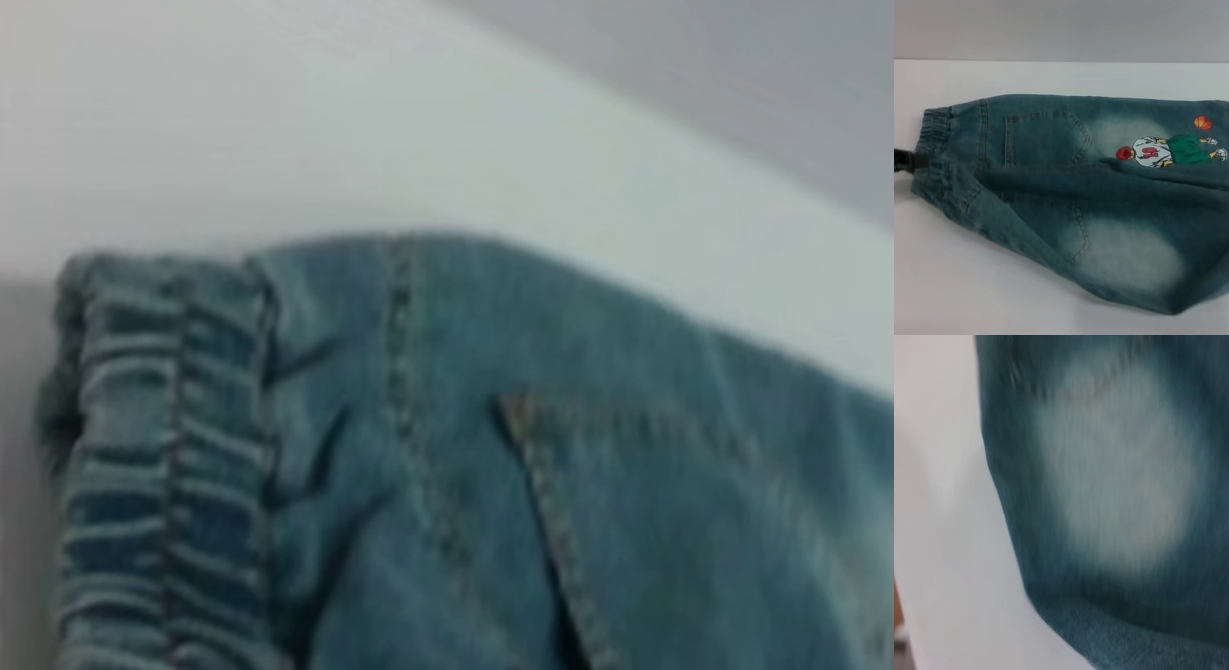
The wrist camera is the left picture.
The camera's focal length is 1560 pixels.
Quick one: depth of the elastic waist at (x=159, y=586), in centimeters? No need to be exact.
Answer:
28 centimeters
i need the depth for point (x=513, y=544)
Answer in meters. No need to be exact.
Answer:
0.37 meters
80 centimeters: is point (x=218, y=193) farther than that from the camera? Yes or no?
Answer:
No
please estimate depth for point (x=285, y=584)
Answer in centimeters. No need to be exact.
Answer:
30 centimeters
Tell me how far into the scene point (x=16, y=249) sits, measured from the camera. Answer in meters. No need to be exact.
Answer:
0.32 meters
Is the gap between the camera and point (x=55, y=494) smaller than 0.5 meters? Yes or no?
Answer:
Yes
